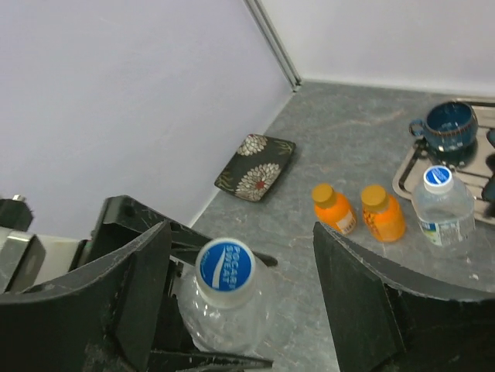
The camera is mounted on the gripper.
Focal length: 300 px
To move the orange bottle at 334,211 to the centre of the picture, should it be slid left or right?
left
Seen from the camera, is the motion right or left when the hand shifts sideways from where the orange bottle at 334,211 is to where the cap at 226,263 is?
left
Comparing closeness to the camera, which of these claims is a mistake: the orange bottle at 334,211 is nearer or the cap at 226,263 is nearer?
the orange bottle is nearer
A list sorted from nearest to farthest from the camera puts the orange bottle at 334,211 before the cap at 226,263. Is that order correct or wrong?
wrong
